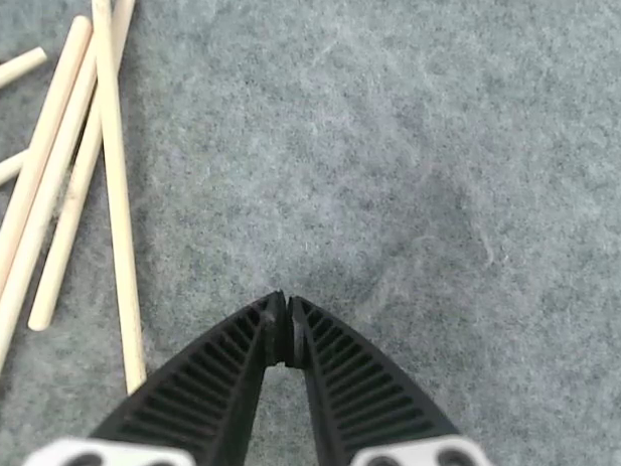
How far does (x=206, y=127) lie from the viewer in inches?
6.48

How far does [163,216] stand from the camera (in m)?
0.15

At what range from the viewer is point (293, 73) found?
0.18 meters

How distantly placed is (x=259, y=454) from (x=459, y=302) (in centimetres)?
9.3

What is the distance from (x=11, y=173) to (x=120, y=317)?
0.182 feet

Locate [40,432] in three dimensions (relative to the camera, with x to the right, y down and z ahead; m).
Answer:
(-0.080, 0.059, 0.134)

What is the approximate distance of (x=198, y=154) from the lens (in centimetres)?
16.2

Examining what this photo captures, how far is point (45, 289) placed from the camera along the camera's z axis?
0.14 m

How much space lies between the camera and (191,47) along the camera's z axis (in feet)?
0.55

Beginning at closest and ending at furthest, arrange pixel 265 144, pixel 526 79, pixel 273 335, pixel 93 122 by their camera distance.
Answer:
pixel 273 335
pixel 93 122
pixel 265 144
pixel 526 79

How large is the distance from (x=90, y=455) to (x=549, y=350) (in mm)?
176

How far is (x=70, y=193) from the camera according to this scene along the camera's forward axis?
0.471 feet

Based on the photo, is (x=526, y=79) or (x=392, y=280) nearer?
(x=392, y=280)

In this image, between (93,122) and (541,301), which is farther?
(541,301)

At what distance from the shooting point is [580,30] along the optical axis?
219mm

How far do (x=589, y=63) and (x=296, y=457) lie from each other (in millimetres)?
216

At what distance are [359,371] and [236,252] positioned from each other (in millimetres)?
77

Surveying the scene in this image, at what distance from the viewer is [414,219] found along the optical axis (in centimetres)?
18.2

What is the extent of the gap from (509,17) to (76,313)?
215mm

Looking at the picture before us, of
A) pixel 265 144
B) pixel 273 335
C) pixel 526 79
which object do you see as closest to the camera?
pixel 273 335

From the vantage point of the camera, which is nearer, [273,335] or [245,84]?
[273,335]

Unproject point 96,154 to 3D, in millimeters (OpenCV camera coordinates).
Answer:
(-70, -26, 148)

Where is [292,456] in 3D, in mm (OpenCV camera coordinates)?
(-6, 74, 153)
